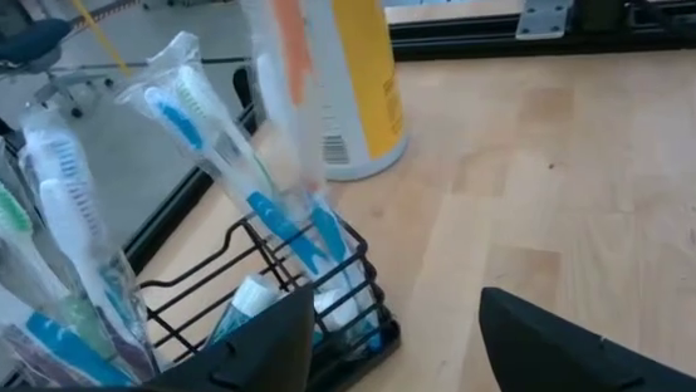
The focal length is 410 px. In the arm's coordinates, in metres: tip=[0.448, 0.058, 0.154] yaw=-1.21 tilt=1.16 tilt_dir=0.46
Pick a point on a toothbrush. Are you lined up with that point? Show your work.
Toothbrush: at (4, 312)
Going straight down, the gripper lands: below the picture
Error right in the picture ≈ -0.149 m
Error up in the picture ≈ 0.022 m
Picture right, in the arm's axes = (cos(yaw), sin(yaw)) = (cos(-1.21), sin(-1.21)) = (0.353, -0.936)
Picture up, in the arm's axes = (-sin(yaw), cos(yaw)) = (0.936, 0.353)
Move = error right × picture right + error up × picture up = -0.149 × (0.353, -0.936) + 0.022 × (0.936, 0.353) = (-0.032, 0.147) m
New position = tip + move = (0.448, 0.058) + (-0.032, 0.147) = (0.416, 0.205) m
Distance to move = √((-0.032)² + 0.147²) = 0.150 m
Lined up (within 0.02 m)? 0.150 ≥ 0.02, so no
